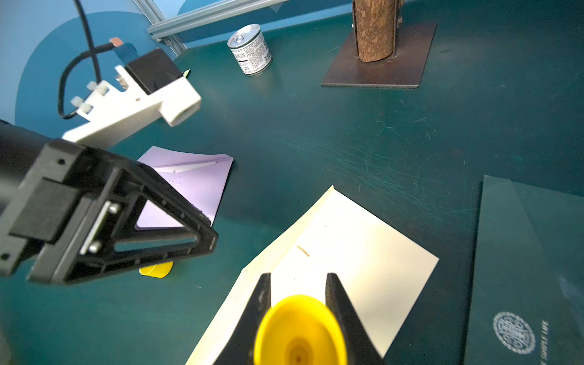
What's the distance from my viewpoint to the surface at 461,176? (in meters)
0.206

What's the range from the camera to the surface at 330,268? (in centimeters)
20.1

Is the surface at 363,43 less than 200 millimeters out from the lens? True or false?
False.

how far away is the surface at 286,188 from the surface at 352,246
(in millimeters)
105

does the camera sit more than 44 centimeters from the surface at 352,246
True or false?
False.

